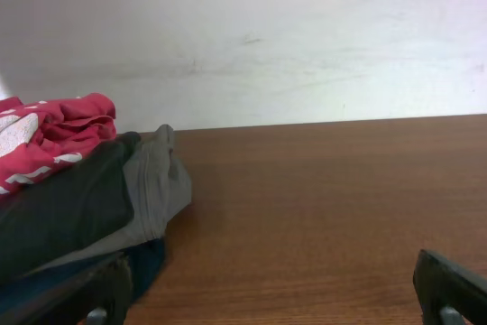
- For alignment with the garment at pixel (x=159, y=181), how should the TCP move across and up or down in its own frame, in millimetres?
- left 127 mm, then down 87 mm
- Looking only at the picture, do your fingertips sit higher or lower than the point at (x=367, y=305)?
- higher
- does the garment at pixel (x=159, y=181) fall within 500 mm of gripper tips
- yes
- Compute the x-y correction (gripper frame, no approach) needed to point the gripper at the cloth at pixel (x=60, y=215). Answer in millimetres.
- left 174 mm, then down 70 mm
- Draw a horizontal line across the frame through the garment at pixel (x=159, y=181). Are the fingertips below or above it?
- below
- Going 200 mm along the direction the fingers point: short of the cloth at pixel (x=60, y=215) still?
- no
